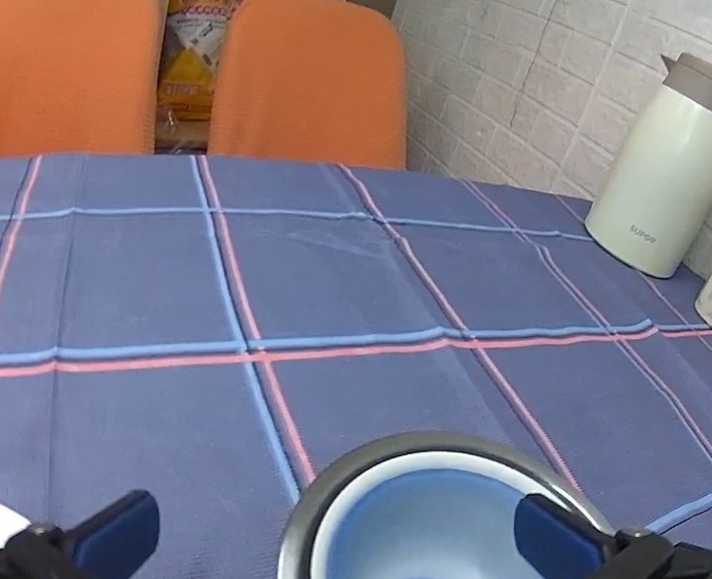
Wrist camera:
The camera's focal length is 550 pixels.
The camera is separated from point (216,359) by 285 mm.
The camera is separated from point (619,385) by 367 mm.
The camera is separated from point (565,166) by 835 mm.
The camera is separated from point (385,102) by 1003 mm.
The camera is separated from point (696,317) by 521 mm.
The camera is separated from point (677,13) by 607 mm.
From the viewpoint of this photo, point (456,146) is 1104 mm away.
